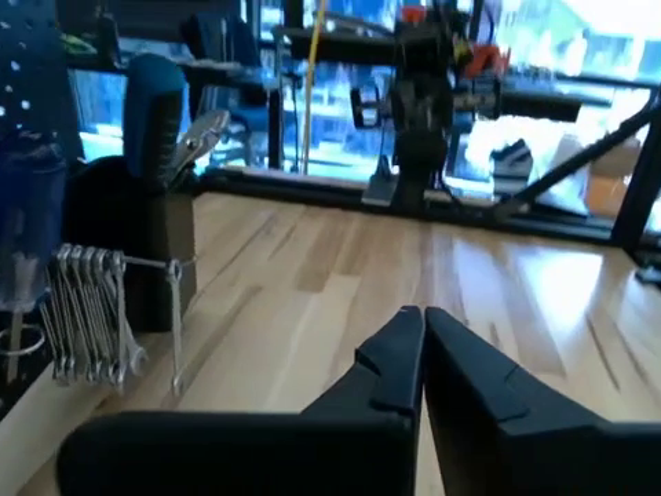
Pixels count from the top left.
- Judging from the image, how far is the surface at (652, 203) from the black square cup at (130, 226)? Roughly is fine.
- 731 millimeters or so.
- need distance the surface at (62, 324) to the surface at (204, 19)
Roughly is fine.
- Close to 2835 millimeters.
- From the camera's point of view, is the surface at (602, 274) or the black square cup at (130, 226) farther away?
- That's the surface at (602, 274).
- Quick one: depth of the surface at (204, 19)? Roughly is fine.
- Approximately 2729 millimeters.
- Which one's further back, the surface at (192, 163) or the surface at (62, 324)?
- That would be the surface at (192, 163).
- Distance from camera: which is greater, the surface at (547, 404) or the surface at (652, 203)?
- The surface at (652, 203) is further.
- Camera-to-surface at (55, 294) range? Roughly is fine.
- 325 millimeters, roughly.
- Now find how far the surface at (547, 404) is from the surface at (55, 294). Roughly is fine.
- Somewhere around 346 millimeters.
